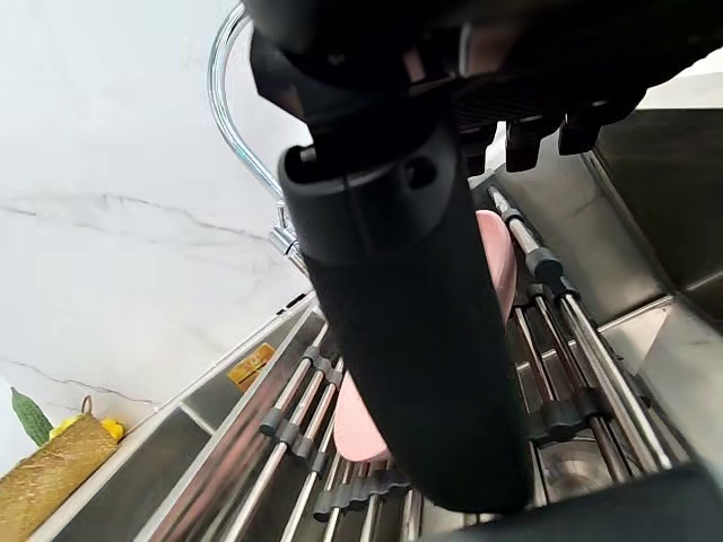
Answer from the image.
Query: Distance of the spot at pixel <240, 55> from the lens? Round it.
Result: Looks like 42 cm.
Query: Distance of the spot at pixel <69, 153> from the lens? Round it.
Result: Looks like 45 cm.
Query: Distance of the spot at pixel <149, 134> from the lens? Round it.
Result: Looks like 44 cm.
Query: Distance of the spot at pixel <485, 108> from the lens? Round it.
Result: Looks like 7 cm.
Query: Distance of the spot at pixel <237, 199> from the lens? Round it.
Result: Looks like 48 cm.
Query: Distance of the spot at pixel <201, 41> from the lens? Round it.
Result: Looks like 41 cm.
Query: is the camera less than 3 cm away from the spot at pixel <505, 346>
Result: No
Query: Please give distance of the spot at pixel <149, 134> from the spot at pixel <237, 199>. Round it.
Result: About 13 cm.
